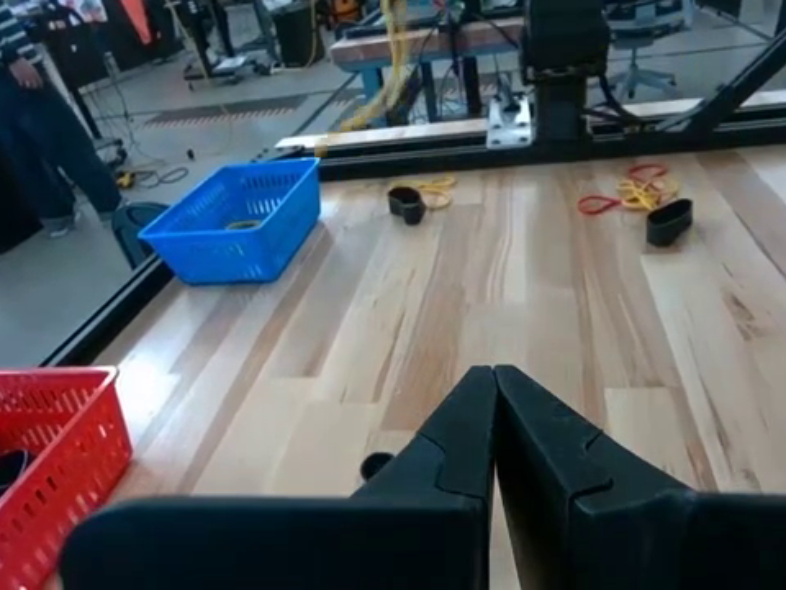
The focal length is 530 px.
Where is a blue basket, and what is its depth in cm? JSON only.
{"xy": [266, 194], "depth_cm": 55.1}
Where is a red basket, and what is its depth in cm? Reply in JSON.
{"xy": [46, 410], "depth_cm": 30.0}
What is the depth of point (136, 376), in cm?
37.1
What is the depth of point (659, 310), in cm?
35.4
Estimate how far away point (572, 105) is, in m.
0.554
